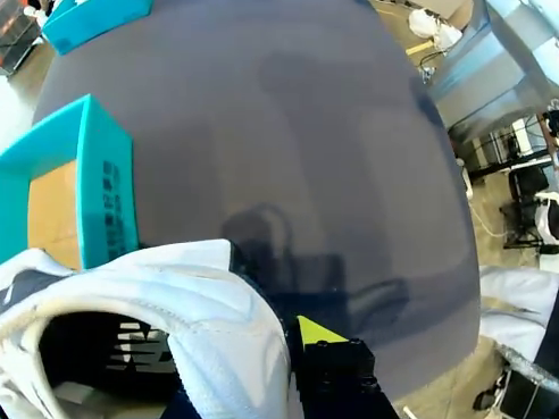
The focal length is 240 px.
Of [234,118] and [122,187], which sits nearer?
[122,187]

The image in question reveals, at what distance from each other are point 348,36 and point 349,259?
50.3 cm

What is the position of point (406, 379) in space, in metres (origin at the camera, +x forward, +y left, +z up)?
(0.332, -0.250, -0.328)

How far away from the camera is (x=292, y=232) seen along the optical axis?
0.353 metres

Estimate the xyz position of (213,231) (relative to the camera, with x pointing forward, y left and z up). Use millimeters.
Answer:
(339, 97, -31)

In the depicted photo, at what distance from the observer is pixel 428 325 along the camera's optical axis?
35.5 centimetres

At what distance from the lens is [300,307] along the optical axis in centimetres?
33.6

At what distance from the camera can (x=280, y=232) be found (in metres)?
0.351

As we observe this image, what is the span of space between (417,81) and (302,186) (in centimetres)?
41.7

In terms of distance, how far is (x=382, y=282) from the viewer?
357 millimetres

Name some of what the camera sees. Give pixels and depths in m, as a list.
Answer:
- white shoe [147,311]: 0.071 m

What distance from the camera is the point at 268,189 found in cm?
36.0

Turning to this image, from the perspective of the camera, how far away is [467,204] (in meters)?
0.409

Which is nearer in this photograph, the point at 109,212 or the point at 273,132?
the point at 109,212

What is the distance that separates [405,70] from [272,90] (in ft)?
1.122

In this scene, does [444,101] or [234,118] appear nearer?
[234,118]

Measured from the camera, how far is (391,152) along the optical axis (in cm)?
40.0

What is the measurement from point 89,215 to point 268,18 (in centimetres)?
53.8
